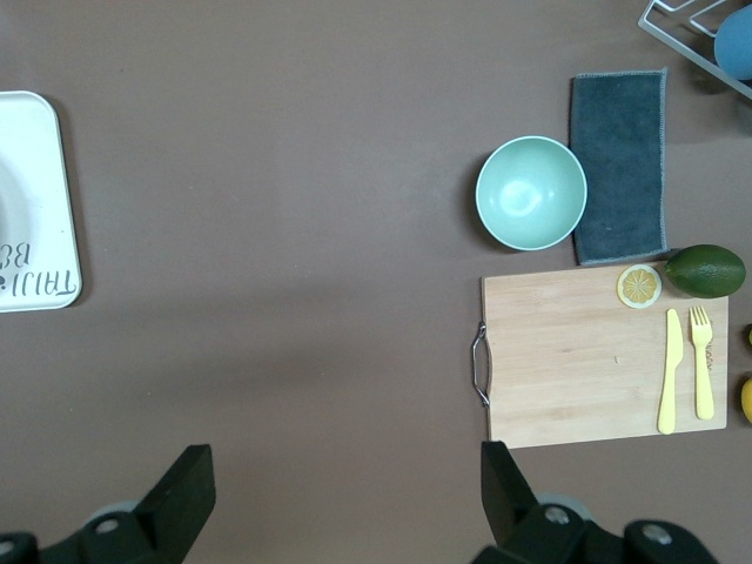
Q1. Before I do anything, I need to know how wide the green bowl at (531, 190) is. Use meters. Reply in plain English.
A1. The green bowl at (531, 190) measures 0.130 m across.

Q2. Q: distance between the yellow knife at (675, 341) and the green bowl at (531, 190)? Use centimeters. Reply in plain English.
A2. Measured point to point, the yellow knife at (675, 341) and the green bowl at (531, 190) are 28.2 cm apart.

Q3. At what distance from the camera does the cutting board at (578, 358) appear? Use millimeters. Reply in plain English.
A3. The camera sees the cutting board at (578, 358) at a depth of 602 mm.

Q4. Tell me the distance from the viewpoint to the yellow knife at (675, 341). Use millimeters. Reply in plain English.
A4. From the lens, the yellow knife at (675, 341) is about 601 mm away.

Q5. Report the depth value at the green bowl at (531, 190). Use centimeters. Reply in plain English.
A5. Seen from the camera, the green bowl at (531, 190) lies at a depth of 57.1 cm.

